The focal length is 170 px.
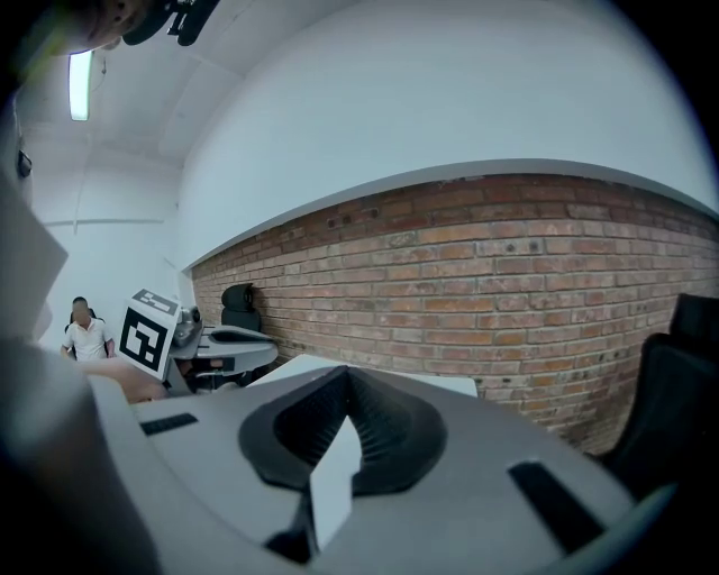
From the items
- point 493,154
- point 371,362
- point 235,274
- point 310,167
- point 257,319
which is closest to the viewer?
point 493,154

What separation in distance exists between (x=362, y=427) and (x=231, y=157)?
1355 millimetres

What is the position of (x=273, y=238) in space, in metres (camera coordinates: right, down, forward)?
(-0.452, -0.261, 0.848)

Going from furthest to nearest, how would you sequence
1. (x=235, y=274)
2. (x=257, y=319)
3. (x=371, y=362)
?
(x=235, y=274) → (x=257, y=319) → (x=371, y=362)

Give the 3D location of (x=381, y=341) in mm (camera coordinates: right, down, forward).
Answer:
(96, 218, 647)

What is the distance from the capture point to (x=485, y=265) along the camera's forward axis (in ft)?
1.498

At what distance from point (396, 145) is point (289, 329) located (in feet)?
3.059

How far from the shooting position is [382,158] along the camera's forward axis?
41.7 centimetres

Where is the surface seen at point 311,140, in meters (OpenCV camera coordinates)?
(-0.168, -0.543, 0.507)

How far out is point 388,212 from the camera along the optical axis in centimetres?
57.3

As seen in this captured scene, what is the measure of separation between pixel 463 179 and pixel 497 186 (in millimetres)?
112

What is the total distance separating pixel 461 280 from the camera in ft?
1.630

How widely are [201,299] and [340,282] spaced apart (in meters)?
1.956

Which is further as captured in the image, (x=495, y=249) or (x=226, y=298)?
(x=226, y=298)

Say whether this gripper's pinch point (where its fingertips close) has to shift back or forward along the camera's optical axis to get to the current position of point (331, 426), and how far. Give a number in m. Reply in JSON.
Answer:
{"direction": "back", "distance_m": 0.019}

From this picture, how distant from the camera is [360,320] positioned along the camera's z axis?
67.8cm

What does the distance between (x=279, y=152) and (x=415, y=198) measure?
602 millimetres

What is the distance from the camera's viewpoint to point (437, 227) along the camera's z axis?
0.509 metres

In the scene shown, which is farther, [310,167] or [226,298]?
[226,298]

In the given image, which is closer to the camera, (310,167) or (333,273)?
(310,167)

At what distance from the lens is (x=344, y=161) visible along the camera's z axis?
0.467 m

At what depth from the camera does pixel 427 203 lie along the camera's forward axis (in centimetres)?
51.0

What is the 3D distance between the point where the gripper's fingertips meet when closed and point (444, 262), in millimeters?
518

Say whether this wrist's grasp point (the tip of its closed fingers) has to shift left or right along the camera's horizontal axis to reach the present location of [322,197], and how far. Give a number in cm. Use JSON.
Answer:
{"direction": "left", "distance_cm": 10.7}

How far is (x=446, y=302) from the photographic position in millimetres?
526

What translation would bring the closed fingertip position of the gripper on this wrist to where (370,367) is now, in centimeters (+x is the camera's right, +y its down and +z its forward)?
(6.3, 29.3, 57.6)

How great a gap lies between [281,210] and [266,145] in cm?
39.1
